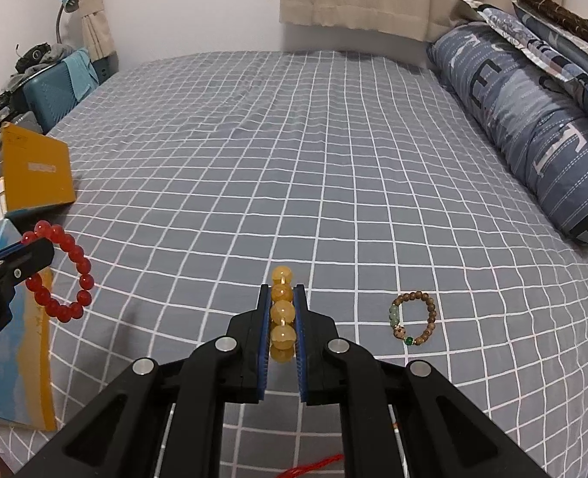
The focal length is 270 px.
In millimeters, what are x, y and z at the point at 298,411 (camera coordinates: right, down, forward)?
(5, 149, 195)

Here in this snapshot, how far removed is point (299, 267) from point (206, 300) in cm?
10.9

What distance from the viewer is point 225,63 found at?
802 mm

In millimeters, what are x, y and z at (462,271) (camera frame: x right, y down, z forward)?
(216, 44, 290)

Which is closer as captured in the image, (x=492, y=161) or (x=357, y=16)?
(x=492, y=161)

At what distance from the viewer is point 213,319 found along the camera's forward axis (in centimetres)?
25.0

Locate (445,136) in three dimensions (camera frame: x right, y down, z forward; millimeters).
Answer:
(386, -254, 556)

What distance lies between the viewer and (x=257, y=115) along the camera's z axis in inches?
22.98

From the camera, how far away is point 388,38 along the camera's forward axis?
0.769m

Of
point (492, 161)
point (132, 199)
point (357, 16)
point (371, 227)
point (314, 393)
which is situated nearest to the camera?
point (314, 393)

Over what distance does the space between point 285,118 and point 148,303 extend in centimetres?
49.6

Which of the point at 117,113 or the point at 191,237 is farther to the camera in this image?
the point at 117,113

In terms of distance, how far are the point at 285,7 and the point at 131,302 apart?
968mm

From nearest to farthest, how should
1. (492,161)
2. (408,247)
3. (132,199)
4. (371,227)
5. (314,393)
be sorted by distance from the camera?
1. (314,393)
2. (408,247)
3. (371,227)
4. (132,199)
5. (492,161)

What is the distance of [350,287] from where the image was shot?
280mm

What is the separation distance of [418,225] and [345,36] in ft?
2.896

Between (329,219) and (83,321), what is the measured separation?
0.343 metres

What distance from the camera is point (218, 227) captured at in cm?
34.0

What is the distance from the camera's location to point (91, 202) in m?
0.370

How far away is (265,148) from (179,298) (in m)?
0.331

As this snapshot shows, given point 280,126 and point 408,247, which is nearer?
point 408,247

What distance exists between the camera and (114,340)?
222 millimetres

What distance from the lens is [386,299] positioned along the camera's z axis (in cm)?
26.9
